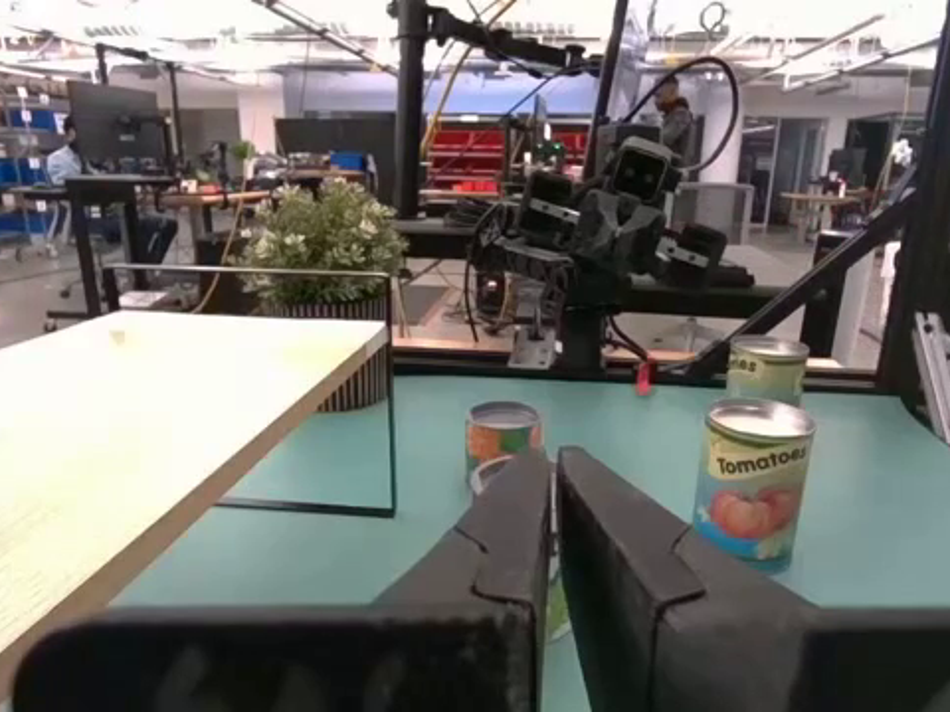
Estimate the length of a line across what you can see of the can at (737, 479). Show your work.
Real size ~ 6.3 cm
Opposite edges: (699, 472), (802, 491)
Apparent size = sqrt((802 - 699)**2 + (491 - 472)**2) = 105 px
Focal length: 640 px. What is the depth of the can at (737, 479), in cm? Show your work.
Depth = focal length * real size / apparent size = 640 * 6.3 / 105 = 38.4 cm
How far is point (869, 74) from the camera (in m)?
4.023
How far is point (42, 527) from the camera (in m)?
0.190
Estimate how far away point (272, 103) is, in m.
4.579
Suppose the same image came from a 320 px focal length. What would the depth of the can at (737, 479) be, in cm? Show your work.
Depth = focal length * real size / apparent size = 320 * 6.3 / 105 = 19.2 cm
